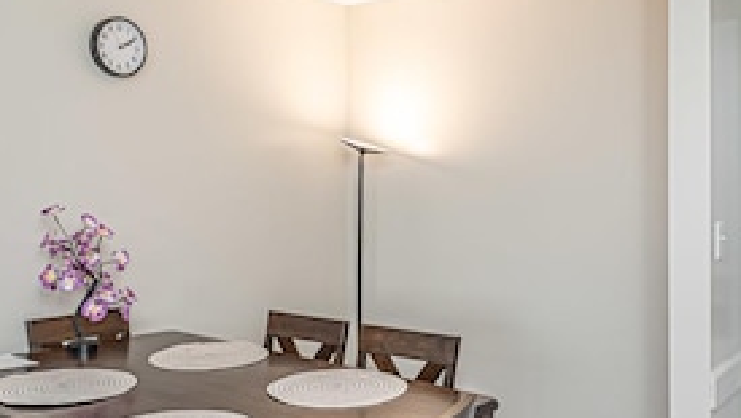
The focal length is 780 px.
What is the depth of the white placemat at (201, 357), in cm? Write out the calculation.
Edges: (147, 359), (269, 353)
True span ≈ 37.9 cm
Span in pixels = √((269 - 147)² + (359 - 353)²) = 122 px
Distance = focal length · true span / span in pixels = 780 · 37.9 / 122 = 242.3 cm
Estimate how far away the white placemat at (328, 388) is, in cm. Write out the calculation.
Edges: (266, 392), (408, 385)
True span ≈ 37.4 cm
Span in pixels = √((408 - 266)² + (392 - 385)²) = 142 px
Distance = focal length · true span / span in pixels = 780 · 37.4 / 142 = 205.4 cm
